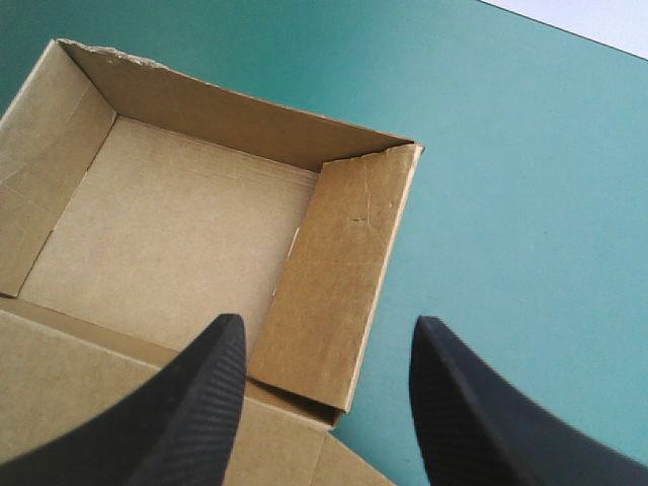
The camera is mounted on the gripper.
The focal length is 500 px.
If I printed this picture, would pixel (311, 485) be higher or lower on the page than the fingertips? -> Lower
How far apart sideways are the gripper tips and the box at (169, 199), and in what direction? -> Left 138 millimetres
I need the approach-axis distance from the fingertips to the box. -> Around 317 millimetres
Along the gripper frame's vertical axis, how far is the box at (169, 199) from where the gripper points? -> Down 67 millimetres
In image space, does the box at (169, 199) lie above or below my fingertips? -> Above
